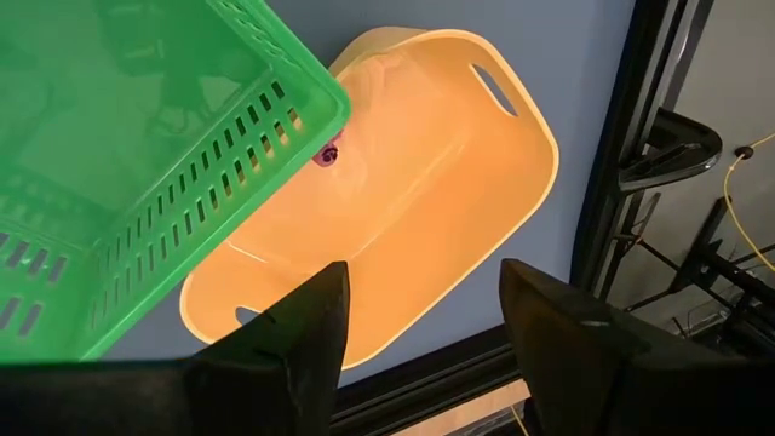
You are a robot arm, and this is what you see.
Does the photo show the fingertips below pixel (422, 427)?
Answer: No.
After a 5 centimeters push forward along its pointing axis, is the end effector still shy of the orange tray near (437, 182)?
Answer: yes
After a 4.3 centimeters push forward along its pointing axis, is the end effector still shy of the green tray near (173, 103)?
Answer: yes
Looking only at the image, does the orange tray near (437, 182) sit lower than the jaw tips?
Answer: No.
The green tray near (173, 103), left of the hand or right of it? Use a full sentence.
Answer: Measured against the claw, the green tray near (173, 103) lies left.
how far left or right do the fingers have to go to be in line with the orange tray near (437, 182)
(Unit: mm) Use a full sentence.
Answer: I need to move sideways to line up with the orange tray near (437, 182), and the move is 18 millimeters to the right.
